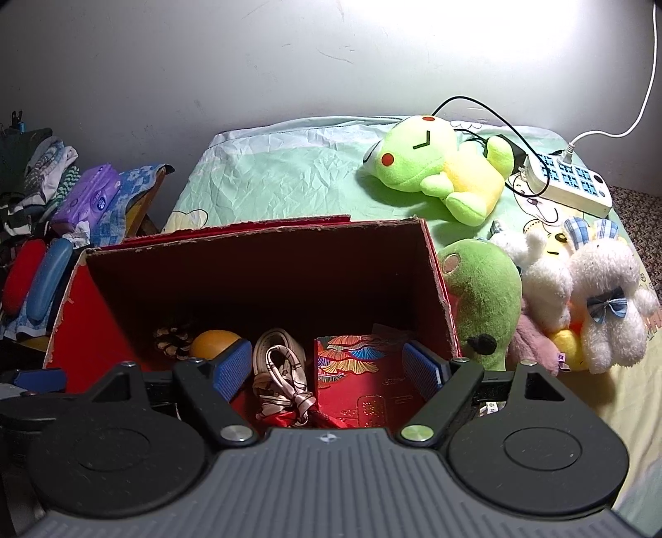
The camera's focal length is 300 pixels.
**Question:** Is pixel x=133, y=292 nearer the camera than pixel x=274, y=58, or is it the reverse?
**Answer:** Pixel x=133, y=292.

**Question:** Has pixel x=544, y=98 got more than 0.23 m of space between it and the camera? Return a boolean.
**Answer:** True

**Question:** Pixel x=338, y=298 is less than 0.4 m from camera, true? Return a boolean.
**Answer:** True

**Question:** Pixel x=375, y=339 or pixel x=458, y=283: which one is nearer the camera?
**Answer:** Pixel x=458, y=283.

